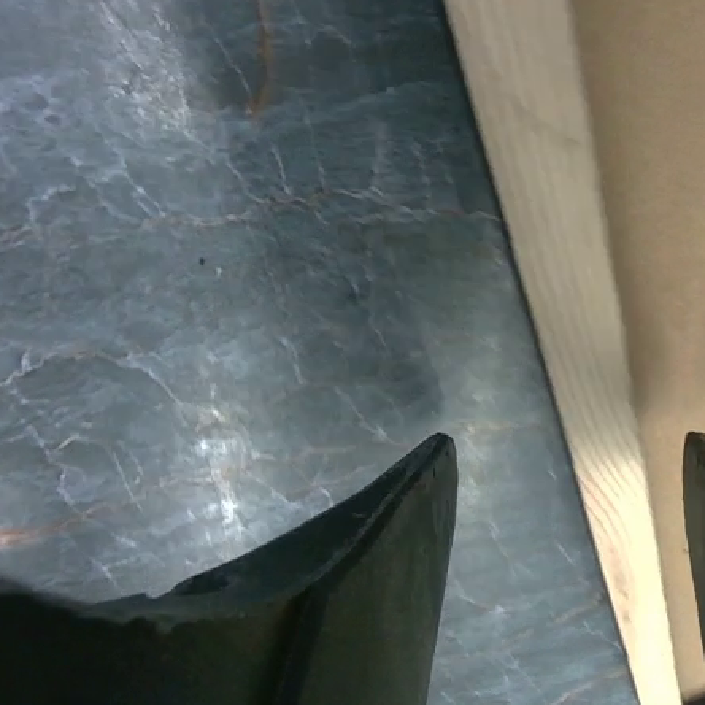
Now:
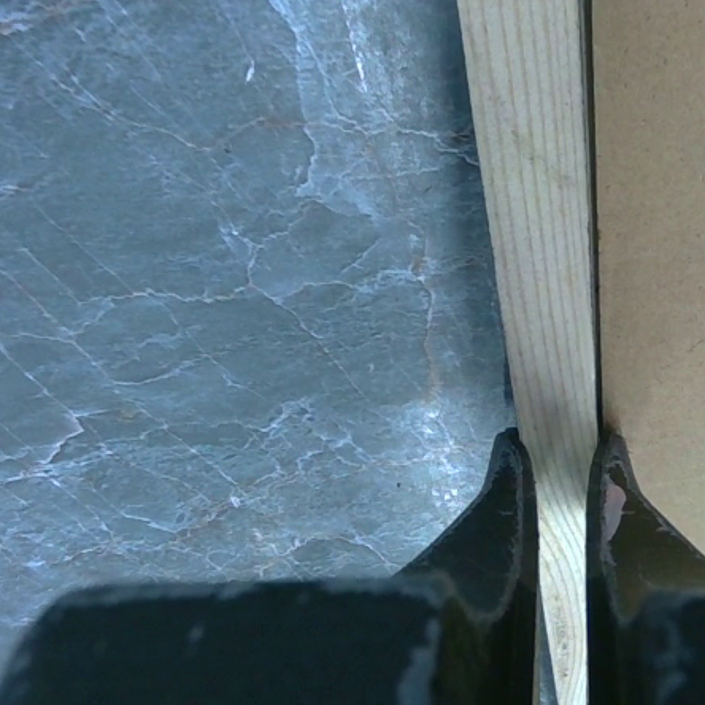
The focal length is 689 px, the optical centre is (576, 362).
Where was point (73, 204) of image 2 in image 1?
out of view
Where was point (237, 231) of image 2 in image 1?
out of view
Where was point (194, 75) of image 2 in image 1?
out of view
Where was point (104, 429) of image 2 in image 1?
out of view
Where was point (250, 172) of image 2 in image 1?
out of view
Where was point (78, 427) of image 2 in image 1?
out of view
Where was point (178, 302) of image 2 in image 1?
out of view
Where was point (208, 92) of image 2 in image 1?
out of view
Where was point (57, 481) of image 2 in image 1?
out of view
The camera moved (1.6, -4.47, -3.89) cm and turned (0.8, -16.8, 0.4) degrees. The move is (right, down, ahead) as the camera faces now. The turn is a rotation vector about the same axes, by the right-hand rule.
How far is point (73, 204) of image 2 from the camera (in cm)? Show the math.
Match in image 1: out of view, so can't triangulate
Estimated depth ≈ 11.7 cm
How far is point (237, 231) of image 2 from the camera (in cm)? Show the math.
Match in image 1: out of view, so can't triangulate
Estimated depth ≈ 12.2 cm
